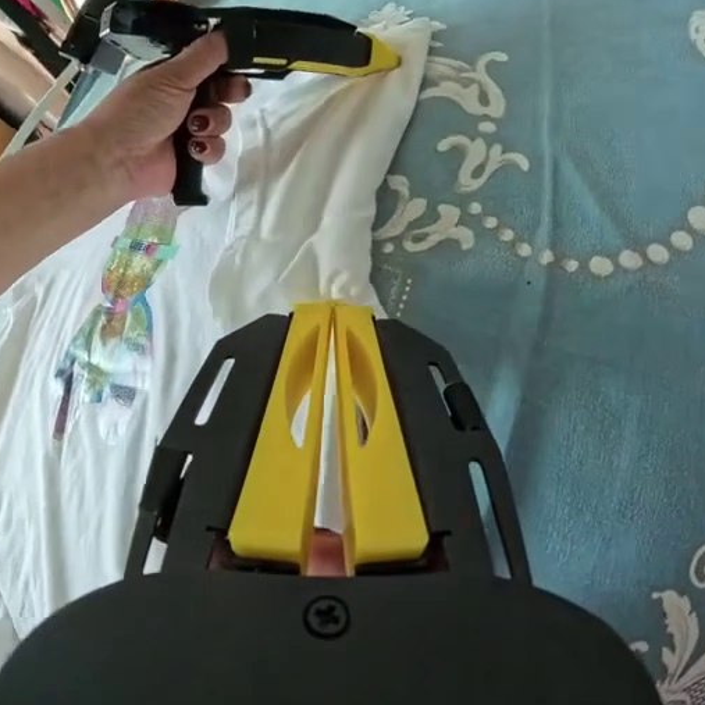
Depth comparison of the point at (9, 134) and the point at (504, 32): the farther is the point at (9, 134).
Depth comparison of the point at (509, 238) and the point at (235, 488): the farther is the point at (509, 238).
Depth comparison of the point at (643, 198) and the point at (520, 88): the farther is the point at (520, 88).
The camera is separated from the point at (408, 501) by 7cm.
